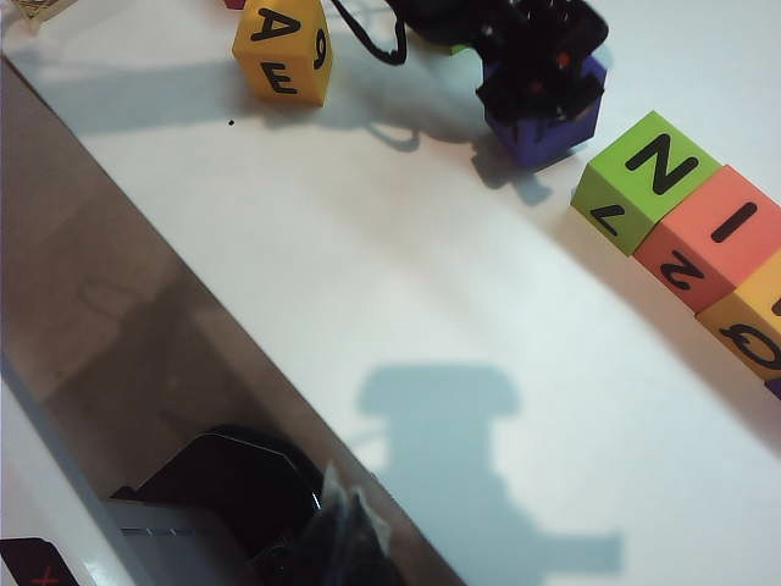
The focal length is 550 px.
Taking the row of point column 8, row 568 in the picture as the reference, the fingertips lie above it.
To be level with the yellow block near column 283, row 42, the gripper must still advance 329 mm.
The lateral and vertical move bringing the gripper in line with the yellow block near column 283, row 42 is 72 mm to the left and 30 mm up.
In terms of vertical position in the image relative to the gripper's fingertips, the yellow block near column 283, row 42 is further up.
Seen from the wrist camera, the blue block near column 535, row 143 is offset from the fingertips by 87 mm to the right.
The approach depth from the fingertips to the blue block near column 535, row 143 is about 275 mm.
